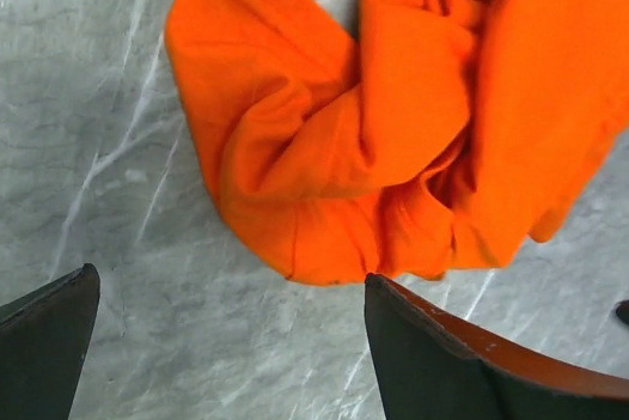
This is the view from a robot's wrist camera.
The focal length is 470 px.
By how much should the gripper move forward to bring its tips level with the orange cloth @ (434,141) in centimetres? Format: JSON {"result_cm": 7.4}
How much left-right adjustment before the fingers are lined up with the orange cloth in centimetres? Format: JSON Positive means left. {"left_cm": -8.5}
